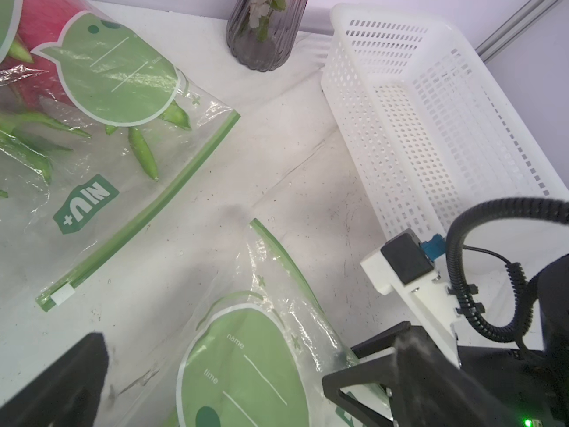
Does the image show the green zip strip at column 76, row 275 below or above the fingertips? above
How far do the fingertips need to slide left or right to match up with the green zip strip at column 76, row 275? left: 14.0 cm
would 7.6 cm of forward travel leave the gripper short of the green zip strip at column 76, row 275 yes
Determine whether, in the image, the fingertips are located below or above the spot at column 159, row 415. above
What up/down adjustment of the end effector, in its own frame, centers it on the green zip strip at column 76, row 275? down: 7.6 cm
